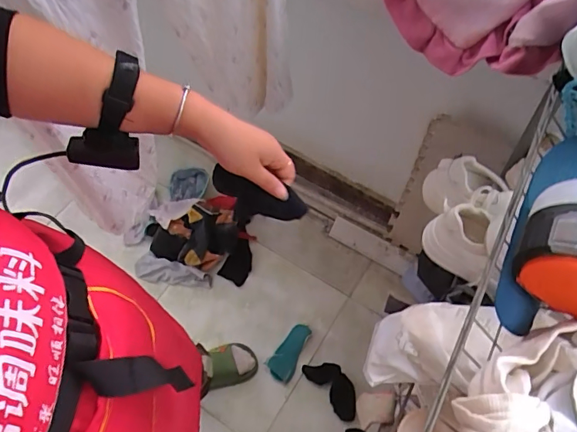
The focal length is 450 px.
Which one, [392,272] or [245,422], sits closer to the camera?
[245,422]

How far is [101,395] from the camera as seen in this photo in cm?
35.6

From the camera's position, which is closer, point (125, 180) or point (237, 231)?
point (125, 180)

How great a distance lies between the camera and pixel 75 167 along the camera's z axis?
0.616 m

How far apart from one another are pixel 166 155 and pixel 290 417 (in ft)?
3.220

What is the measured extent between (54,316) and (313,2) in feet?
2.446

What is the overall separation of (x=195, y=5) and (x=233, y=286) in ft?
3.113

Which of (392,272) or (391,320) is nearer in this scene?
(391,320)

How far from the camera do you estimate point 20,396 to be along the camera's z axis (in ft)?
0.938

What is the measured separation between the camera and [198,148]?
64.54 inches

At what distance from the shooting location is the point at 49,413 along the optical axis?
0.309 metres

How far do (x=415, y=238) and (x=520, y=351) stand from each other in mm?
964

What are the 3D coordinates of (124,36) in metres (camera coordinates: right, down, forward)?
(-0.205, -0.224, 0.560)

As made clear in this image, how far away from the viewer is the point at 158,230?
56.73 inches

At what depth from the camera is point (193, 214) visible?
140.3 centimetres

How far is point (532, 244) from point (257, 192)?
0.292 metres

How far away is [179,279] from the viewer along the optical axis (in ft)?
4.645

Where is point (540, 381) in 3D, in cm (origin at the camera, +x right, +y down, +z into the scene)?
(22.5, 14.8, 40.4)

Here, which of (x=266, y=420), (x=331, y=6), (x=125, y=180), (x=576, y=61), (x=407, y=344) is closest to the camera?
(x=576, y=61)

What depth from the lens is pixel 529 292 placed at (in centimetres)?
42.7

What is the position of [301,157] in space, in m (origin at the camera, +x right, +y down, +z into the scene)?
(0.042, -0.191, 1.482)

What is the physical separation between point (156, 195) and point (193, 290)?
39.8cm

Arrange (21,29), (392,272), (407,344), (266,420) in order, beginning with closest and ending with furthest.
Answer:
1. (21,29)
2. (407,344)
3. (266,420)
4. (392,272)
